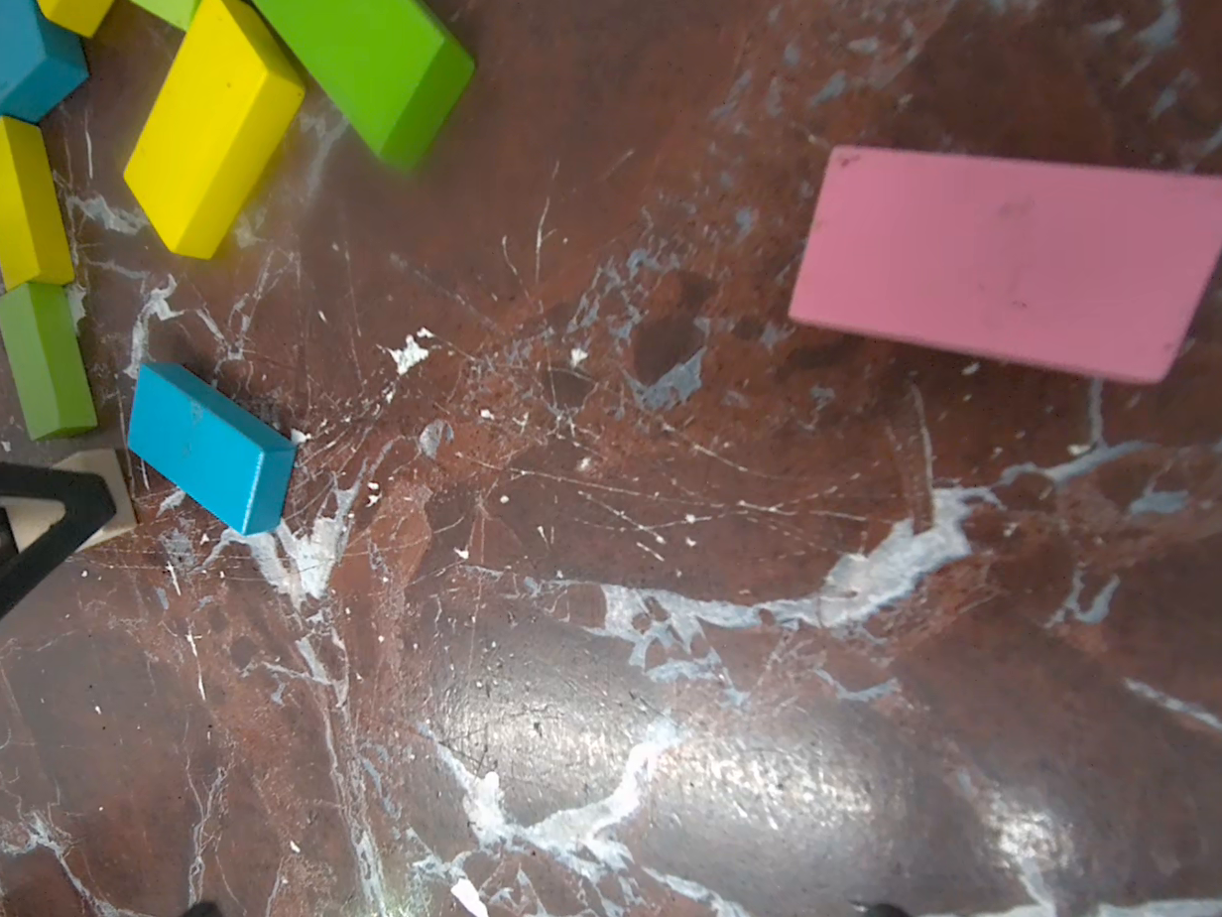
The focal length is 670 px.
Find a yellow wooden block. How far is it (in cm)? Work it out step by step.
Location: (233, 84)
Edge pixels: (163, 240), (263, 24)
Span in pixels = √((263 - 163)² + (240 - 24)²) = 238 px
True span ≈ 6.4 cm
Distance = focal length · true span / span in pixels = 670 · 6.4 / 238 = 18.0 cm
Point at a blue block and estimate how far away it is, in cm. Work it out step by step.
Location: (199, 440)
Edge pixels: (135, 398), (284, 501)
Span in pixels = √((284 - 135)² + (501 - 398)²) = 181 px
True span ≈ 6.2 cm
Distance = focal length · true span / span in pixels = 670 · 6.2 / 181 = 23.0 cm
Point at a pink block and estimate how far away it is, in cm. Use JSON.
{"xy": [1033, 262], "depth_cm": 11.3}
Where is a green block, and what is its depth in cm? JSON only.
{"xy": [338, 6], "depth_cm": 16.3}
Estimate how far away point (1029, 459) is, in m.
0.131
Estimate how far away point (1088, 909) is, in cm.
14.1
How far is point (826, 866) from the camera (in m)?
0.164
